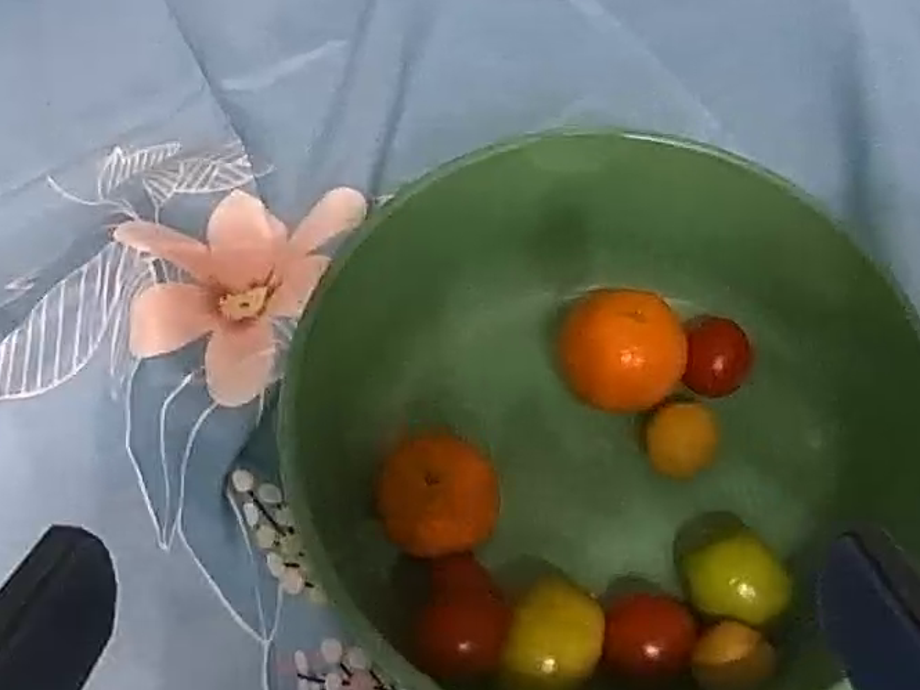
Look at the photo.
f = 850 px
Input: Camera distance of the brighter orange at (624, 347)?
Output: 0.288 m.
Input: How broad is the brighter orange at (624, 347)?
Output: 0.046 m.
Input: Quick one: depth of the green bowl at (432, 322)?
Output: 0.303 m.
